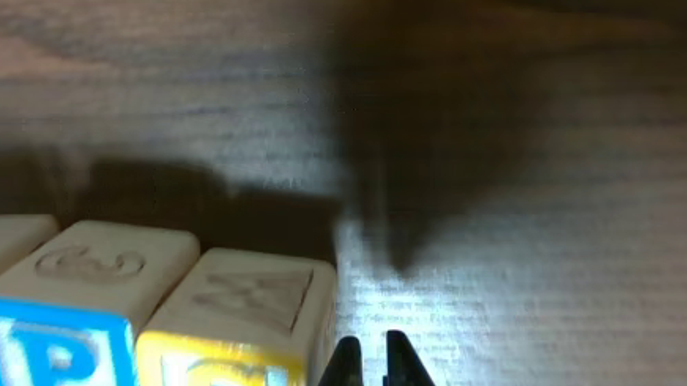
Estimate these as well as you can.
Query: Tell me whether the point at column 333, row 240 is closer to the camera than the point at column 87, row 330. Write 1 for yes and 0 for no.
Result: 0
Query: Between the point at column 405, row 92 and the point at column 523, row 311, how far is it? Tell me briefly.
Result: About 5.3 centimetres.
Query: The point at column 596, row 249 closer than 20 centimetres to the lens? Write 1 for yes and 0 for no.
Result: 1
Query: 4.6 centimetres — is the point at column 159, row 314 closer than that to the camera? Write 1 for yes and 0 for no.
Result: 0
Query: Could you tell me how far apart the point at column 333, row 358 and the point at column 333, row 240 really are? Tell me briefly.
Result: About 3.0 centimetres apart.
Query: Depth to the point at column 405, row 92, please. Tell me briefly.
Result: Approximately 9.4 centimetres.
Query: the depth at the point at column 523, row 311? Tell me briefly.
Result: Roughly 10.7 centimetres.
